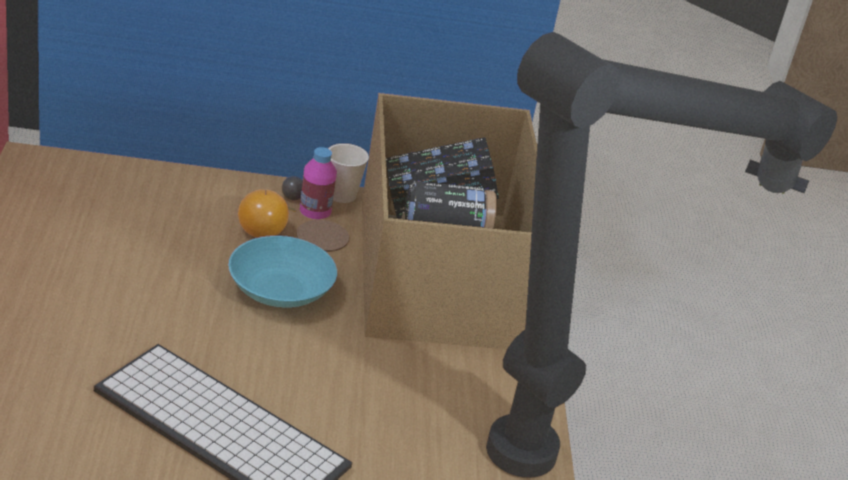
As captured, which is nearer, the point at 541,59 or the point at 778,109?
the point at 541,59

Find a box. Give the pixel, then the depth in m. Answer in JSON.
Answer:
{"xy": [441, 169], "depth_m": 2.186}

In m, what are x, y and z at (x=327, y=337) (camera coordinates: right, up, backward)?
(-0.148, -0.150, -2.069)

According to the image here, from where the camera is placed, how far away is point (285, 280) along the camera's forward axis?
2164 millimetres

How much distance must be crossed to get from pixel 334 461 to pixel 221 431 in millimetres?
161

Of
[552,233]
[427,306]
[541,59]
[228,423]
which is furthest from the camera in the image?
[427,306]

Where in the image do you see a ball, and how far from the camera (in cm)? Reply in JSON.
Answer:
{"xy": [292, 187], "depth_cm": 233.4}

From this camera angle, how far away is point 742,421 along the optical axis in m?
3.10

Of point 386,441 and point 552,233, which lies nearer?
point 552,233

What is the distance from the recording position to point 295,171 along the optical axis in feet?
9.18

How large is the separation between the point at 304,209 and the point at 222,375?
44.9 cm

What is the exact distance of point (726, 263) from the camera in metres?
3.63

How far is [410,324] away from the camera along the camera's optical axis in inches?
81.69

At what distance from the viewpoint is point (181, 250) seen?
2193mm

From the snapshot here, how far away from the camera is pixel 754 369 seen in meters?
3.26

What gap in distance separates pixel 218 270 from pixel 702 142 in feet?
7.72

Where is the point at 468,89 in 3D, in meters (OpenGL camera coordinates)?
(0.089, 0.300, -2.690)

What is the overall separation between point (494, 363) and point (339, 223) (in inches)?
16.40

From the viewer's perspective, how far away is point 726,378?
321.7cm
